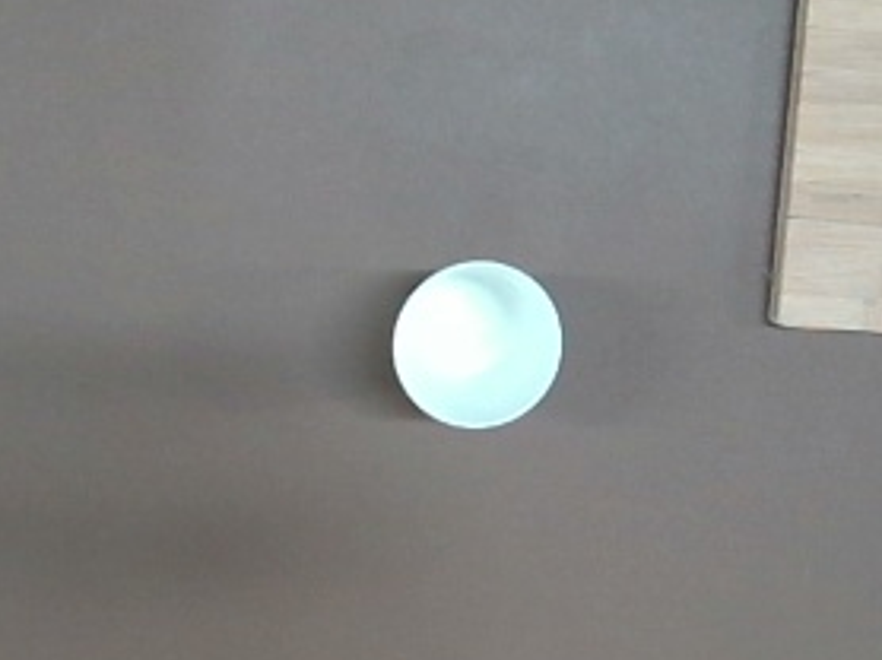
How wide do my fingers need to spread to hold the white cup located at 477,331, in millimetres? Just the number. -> 78
